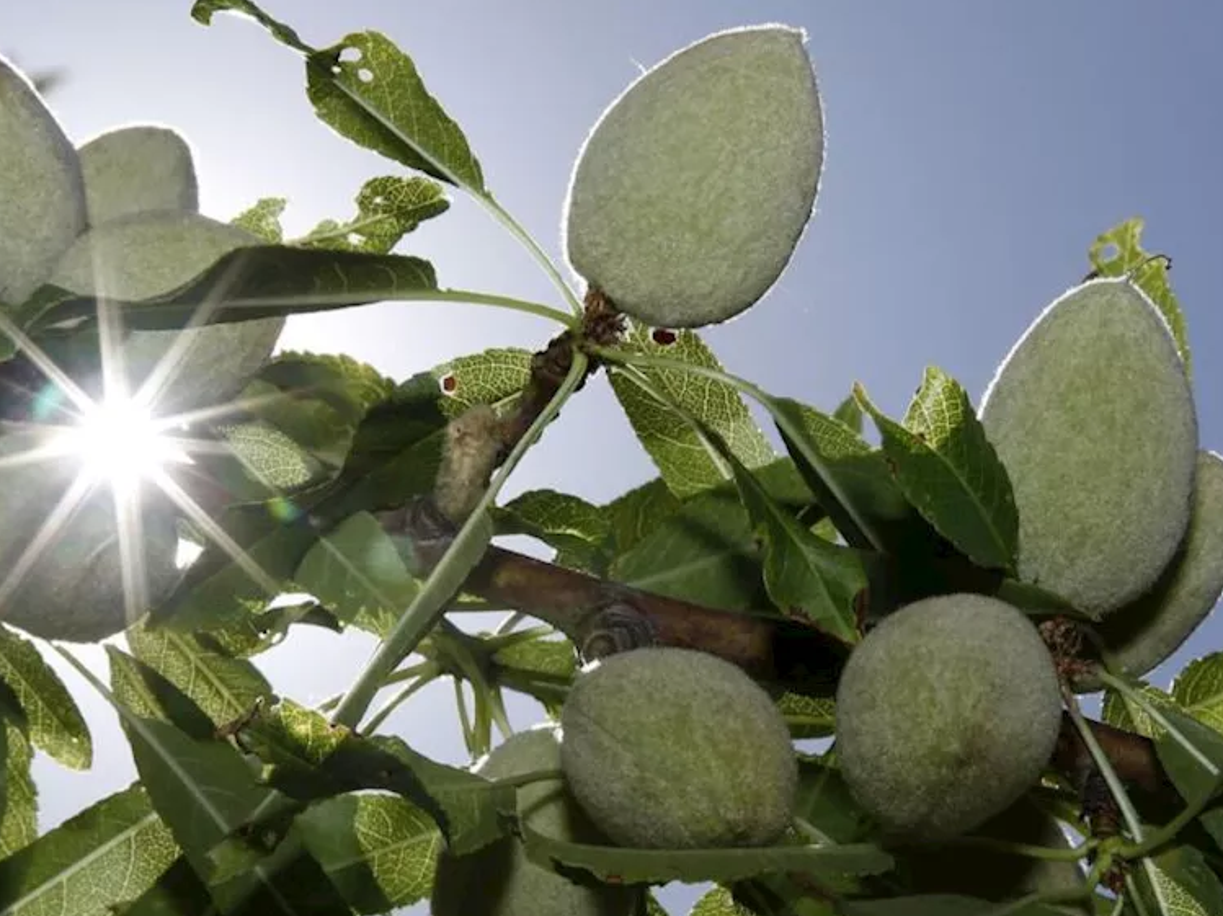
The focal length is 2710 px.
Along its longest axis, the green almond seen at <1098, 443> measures 3.8 cm.
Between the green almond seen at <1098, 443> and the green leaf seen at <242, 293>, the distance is 9.9 cm.
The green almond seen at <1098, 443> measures 2.3 cm across.
